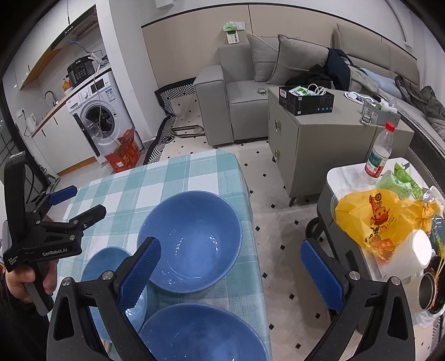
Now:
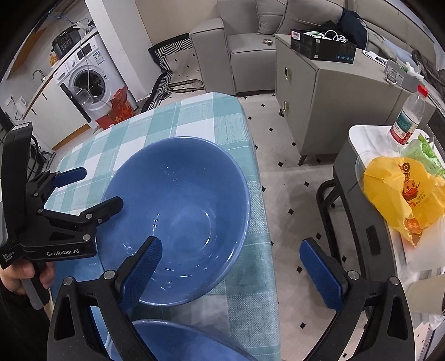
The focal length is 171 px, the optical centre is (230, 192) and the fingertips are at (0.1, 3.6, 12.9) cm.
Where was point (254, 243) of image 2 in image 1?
[245, 262]
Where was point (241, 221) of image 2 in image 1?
[235, 246]
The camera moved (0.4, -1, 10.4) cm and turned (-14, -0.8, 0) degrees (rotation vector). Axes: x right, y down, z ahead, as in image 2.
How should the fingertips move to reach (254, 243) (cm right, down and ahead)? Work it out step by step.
In image 1: (245, 262)
Lens distortion: too large to triangulate
Estimated depth ≈ 19.8 cm
Right of the camera ≈ 2.9 cm
Down from the camera ≈ 6.2 cm
Offset = (right, down, depth) - fingertips = (2.9, 6.2, 19.8) - (0.1, 3.6, 12.9) = (2.8, 2.6, 6.9) cm
Between the fingers? no
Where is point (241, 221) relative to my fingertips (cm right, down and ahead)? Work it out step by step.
In image 1: (235, 246)
Lens distortion: too large to triangulate
Estimated depth ≈ 13.3 cm
Right of the camera = (x - centre x) × depth / focal length = (241 - 230) × 13.3 / 171 = 0.9 cm
Down from the camera = (y - centre y) × depth / focal length = (221 - 192) × 13.3 / 171 = 2.3 cm
Offset = (right, down, depth) - fingertips = (0.9, 2.3, 13.3) - (0.1, 3.6, 12.9) = (0.8, -1.3, 0.4) cm
Between the fingers? maybe
